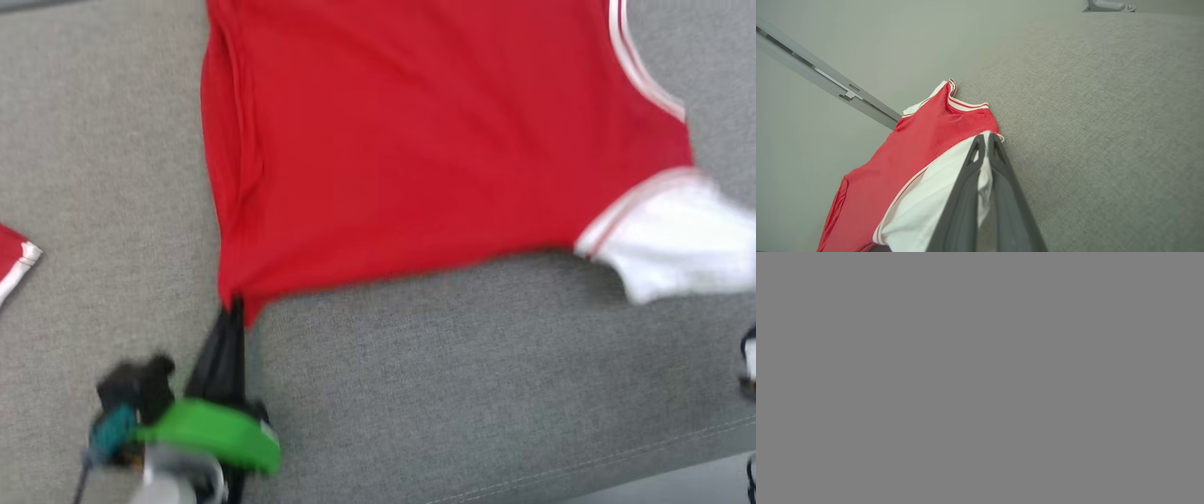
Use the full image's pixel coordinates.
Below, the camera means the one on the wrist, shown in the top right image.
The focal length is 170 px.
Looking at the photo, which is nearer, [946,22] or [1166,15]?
[1166,15]

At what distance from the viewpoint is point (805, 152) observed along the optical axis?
0.651 m

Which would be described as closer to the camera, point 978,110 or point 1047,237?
point 1047,237

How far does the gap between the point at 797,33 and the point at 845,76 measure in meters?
0.164

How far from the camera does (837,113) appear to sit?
0.626 m

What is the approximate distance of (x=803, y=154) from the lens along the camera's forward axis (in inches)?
25.62

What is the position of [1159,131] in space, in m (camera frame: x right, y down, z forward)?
(0.142, 0.005, 0.129)

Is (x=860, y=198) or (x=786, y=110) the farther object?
(x=786, y=110)

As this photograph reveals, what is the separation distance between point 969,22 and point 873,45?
343 mm

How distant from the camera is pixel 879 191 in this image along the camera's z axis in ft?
0.854

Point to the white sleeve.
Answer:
(927, 206)

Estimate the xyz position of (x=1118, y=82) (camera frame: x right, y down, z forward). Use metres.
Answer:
(0.141, -0.044, 0.169)

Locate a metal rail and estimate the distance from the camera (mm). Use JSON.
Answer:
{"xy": [826, 84], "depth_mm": 569}

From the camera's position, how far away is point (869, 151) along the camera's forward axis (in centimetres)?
74.2

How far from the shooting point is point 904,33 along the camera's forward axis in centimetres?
57.5

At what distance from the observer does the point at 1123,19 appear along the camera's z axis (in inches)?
8.59

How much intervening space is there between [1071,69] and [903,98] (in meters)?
0.633

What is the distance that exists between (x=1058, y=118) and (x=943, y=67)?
23.14 inches

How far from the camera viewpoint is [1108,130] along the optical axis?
15.0 cm
